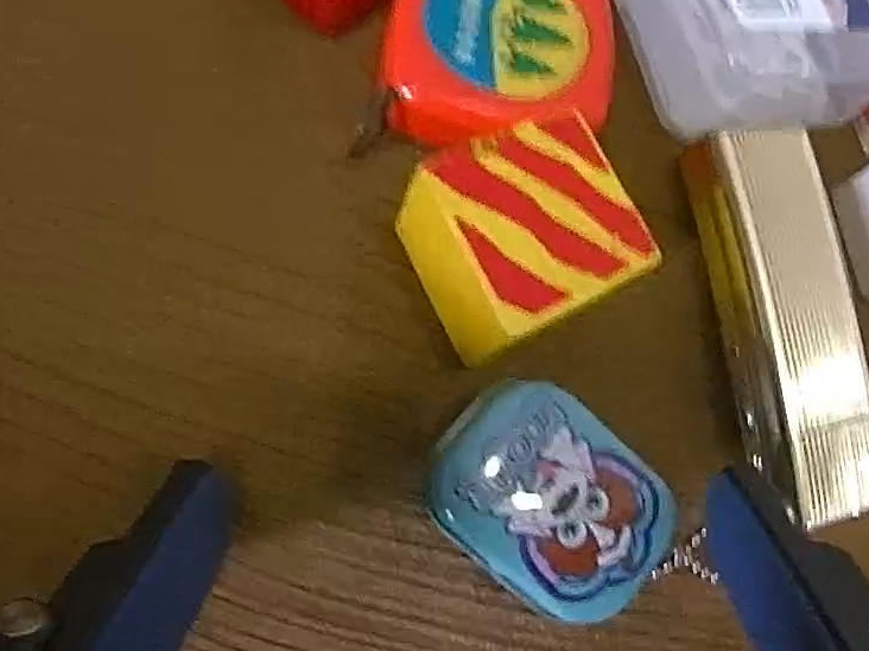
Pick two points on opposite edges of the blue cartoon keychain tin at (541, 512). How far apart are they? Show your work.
Actual size ≈ 2.7 cm
Edges: (484, 572), (615, 436)
Size in pixels = √((615 − 484)² + (572 − 436)²) = 189 px
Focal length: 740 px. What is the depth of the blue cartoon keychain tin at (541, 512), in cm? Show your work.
Distance from the camera = focal length × actual size / size in pixels = 740 × 2.7 / 189 = 10.6 cm
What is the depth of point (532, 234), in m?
0.10
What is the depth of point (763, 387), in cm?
11.8
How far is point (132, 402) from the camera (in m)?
0.10
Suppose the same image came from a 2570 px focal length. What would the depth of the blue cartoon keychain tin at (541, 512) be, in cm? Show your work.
Distance from the camera = focal length × actual size / size in pixels = 2570 × 2.7 / 189 = 36.7 cm
